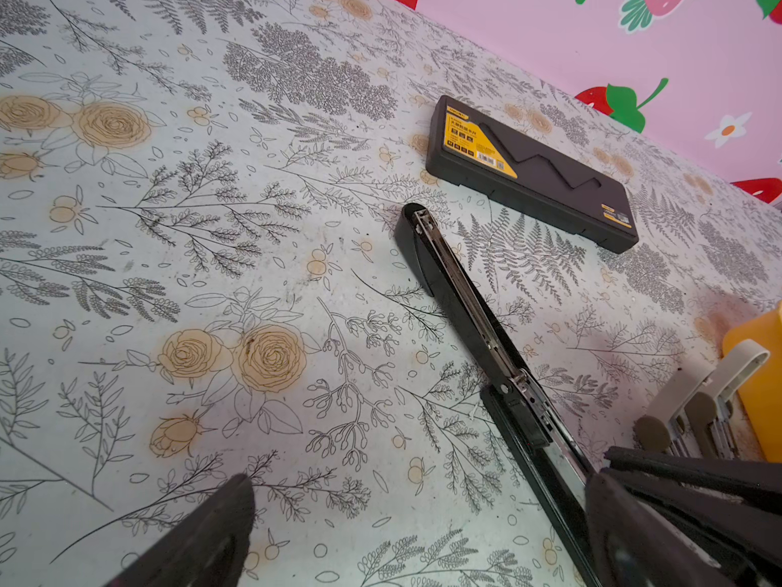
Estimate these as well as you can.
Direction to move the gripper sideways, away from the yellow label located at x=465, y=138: left.
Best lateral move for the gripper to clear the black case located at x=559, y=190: left.
